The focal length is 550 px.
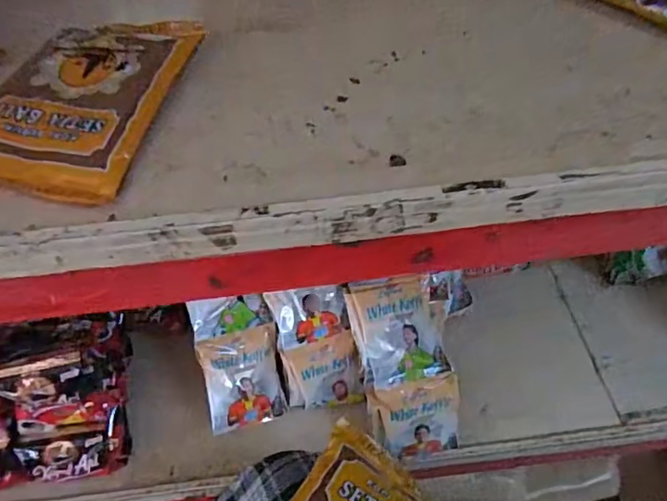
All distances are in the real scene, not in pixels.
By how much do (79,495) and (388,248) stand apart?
0.479 m

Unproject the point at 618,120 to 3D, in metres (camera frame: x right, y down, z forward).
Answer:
(0.160, -0.073, 0.315)

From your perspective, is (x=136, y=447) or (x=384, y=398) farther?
(x=136, y=447)

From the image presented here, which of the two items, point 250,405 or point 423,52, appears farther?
point 250,405

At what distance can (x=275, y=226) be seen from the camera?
272 mm

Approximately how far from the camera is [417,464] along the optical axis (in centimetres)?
57.3

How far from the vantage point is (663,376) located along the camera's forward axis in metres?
0.632

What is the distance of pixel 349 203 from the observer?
0.268m

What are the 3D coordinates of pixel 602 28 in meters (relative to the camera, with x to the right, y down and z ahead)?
(0.175, -0.145, 0.366)

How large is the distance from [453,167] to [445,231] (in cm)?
3.6

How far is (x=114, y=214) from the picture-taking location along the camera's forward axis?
27.9cm

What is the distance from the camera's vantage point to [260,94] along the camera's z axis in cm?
34.0

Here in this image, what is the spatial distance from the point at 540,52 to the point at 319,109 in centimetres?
15.0

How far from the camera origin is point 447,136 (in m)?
0.313

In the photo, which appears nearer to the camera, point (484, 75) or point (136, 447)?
point (484, 75)

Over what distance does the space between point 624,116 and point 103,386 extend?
51.9 cm

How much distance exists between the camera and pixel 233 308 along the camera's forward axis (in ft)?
1.841

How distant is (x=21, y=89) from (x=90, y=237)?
130 millimetres

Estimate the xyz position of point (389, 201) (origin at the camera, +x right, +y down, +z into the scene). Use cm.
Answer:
(2.7, -2.3, 26.8)

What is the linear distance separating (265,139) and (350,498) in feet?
0.830

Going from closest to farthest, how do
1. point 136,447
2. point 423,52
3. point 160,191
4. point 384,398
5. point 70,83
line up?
point 160,191, point 70,83, point 423,52, point 384,398, point 136,447

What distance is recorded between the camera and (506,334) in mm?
688

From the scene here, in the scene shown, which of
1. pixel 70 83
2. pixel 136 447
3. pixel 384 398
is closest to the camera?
pixel 70 83
